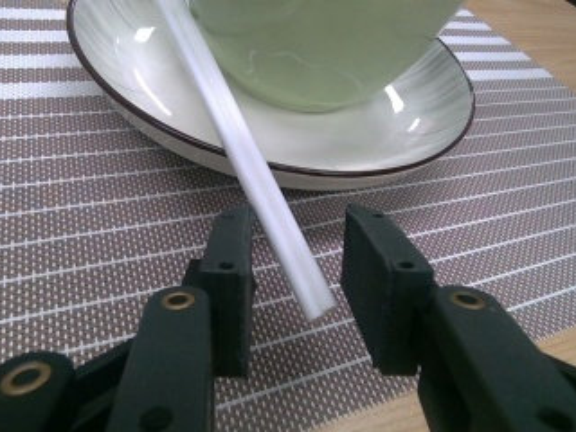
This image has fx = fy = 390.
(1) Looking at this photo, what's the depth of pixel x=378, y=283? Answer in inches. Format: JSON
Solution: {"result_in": 3.2}
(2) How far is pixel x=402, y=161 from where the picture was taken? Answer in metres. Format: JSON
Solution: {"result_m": 0.162}
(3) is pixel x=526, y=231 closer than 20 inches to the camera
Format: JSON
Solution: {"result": true}
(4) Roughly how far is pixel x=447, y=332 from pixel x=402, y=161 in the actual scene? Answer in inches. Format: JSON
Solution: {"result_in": 4.2}
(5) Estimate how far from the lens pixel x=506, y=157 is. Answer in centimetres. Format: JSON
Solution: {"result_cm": 21.4}
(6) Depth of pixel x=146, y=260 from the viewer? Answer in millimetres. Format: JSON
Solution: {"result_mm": 125}
